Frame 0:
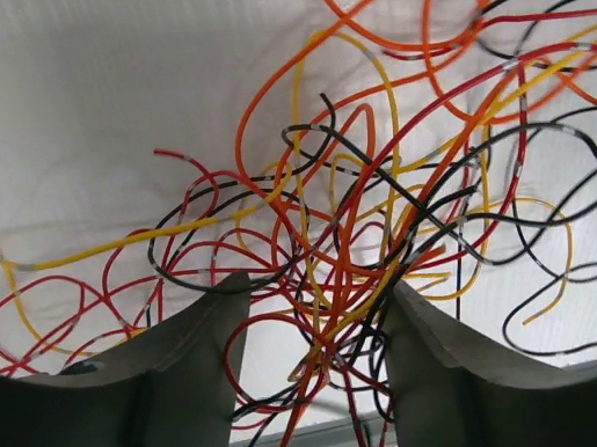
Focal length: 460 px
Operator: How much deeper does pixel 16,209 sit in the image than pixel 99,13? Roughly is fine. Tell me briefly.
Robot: About 1 inch.
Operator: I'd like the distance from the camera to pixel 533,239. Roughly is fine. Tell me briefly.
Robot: Roughly 7 inches from the viewpoint.
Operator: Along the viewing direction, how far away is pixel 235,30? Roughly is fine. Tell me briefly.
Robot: 5 inches.
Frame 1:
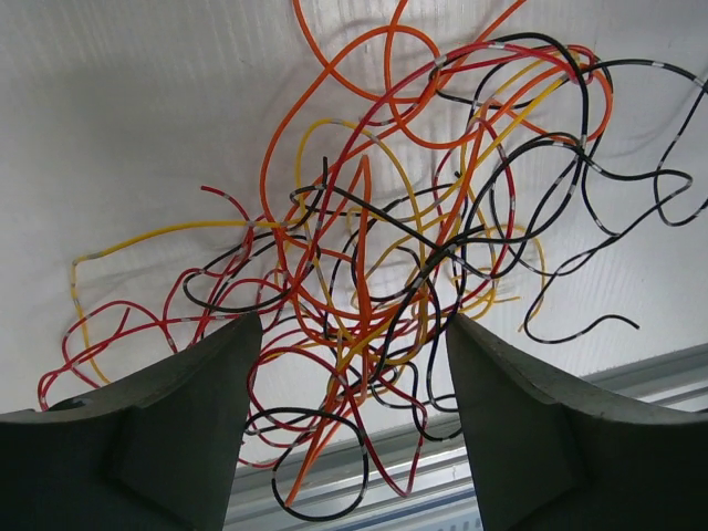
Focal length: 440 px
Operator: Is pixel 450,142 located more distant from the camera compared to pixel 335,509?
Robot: No.
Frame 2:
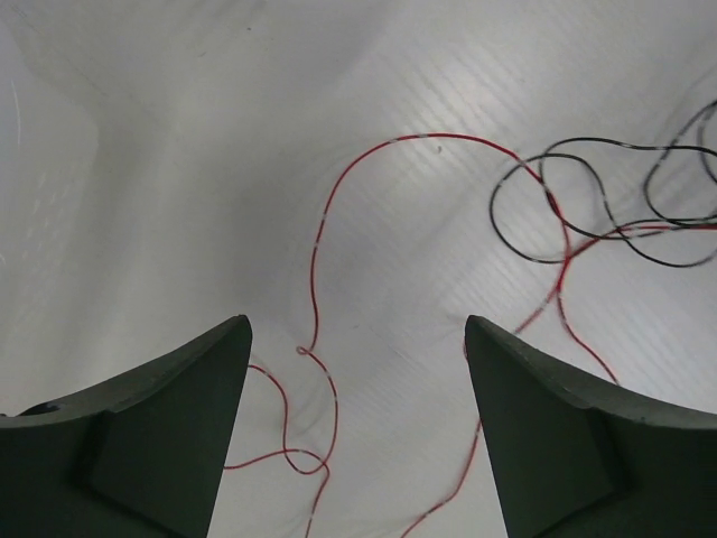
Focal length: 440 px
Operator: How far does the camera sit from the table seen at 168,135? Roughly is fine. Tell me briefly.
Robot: Somewhere near 8 inches.
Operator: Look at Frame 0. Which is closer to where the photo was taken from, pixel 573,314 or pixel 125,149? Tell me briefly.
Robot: Going with pixel 125,149.
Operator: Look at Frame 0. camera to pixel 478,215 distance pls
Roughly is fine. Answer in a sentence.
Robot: I'd say 7 inches.
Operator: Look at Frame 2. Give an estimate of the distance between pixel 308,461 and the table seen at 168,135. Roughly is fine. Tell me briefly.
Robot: Somewhere around 8 inches.
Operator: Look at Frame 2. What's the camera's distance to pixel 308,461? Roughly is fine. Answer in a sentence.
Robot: The depth is 10 inches.
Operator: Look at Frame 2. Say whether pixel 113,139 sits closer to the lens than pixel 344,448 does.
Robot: Yes.
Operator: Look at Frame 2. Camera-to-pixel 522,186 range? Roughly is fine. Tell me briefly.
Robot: 8 inches from the camera.
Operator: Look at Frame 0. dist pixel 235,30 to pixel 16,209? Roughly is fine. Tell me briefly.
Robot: About 4 inches.
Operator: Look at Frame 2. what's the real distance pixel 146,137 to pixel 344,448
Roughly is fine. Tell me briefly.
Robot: Straight line: 8 inches.
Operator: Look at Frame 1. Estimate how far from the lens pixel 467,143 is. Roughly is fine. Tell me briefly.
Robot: Roughly 7 inches from the viewpoint.
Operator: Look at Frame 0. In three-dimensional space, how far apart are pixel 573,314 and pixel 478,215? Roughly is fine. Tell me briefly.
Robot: Straight line: 4 inches.
